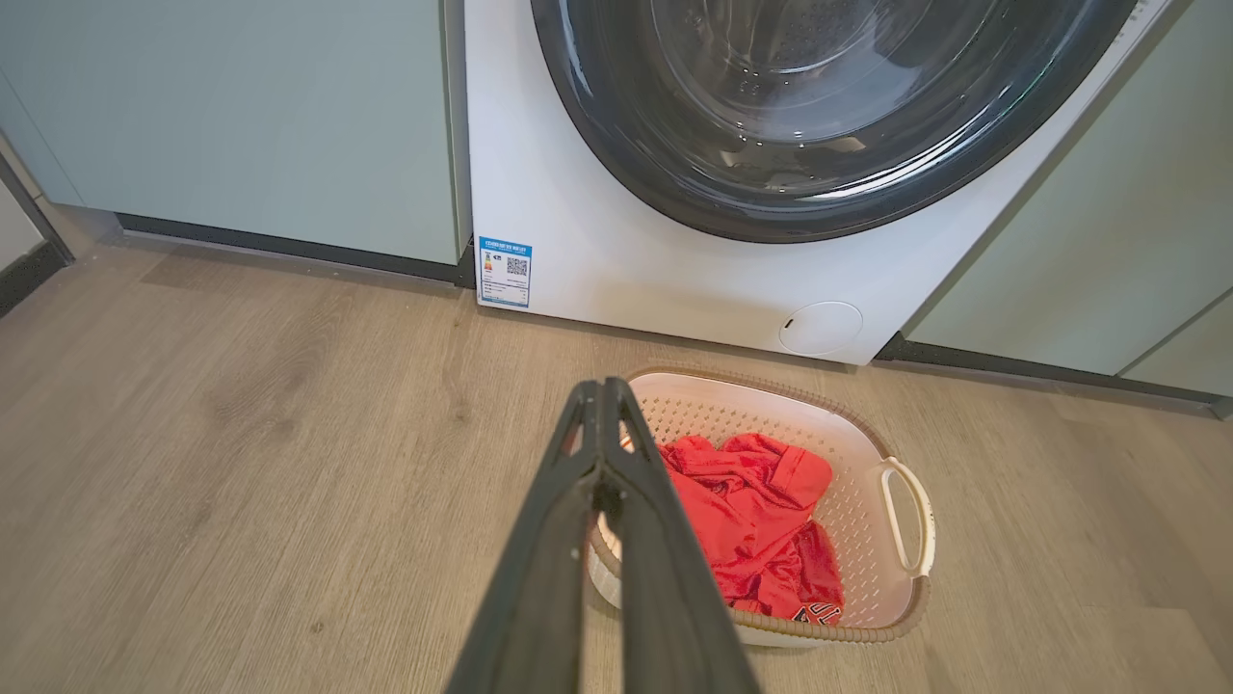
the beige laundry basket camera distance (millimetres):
395
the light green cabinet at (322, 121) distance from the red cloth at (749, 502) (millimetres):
601
